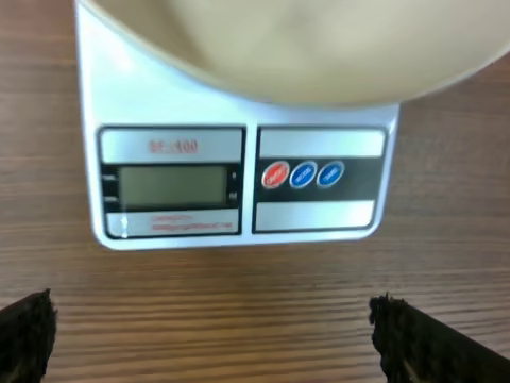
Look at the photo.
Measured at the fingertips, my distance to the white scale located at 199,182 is 0.08 metres.
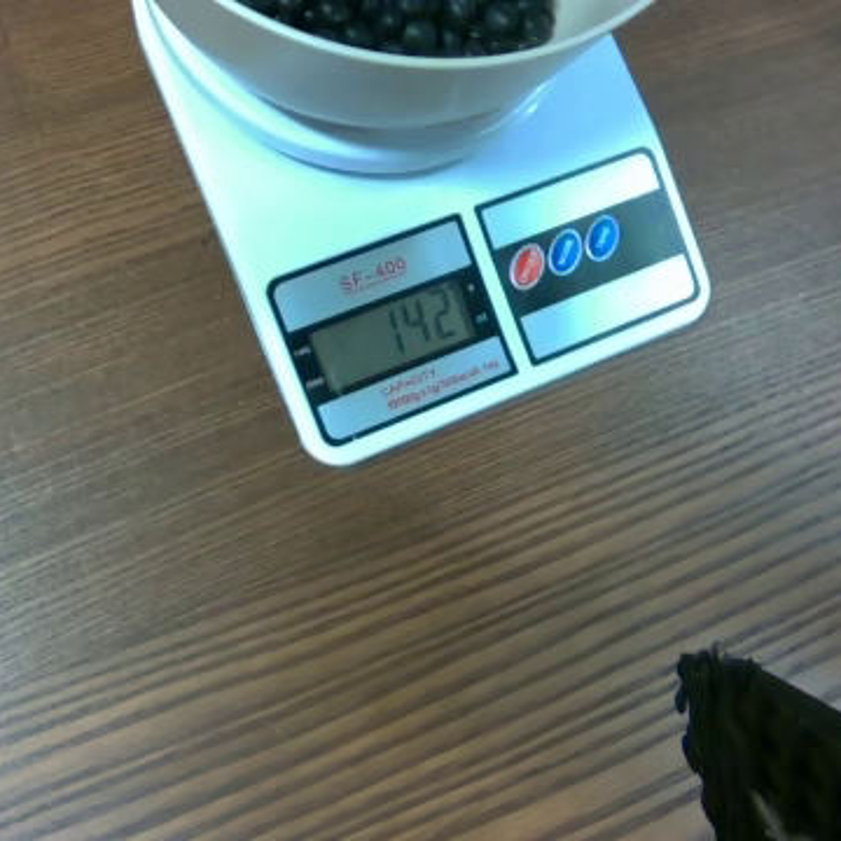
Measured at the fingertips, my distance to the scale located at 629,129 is 0.23 metres.
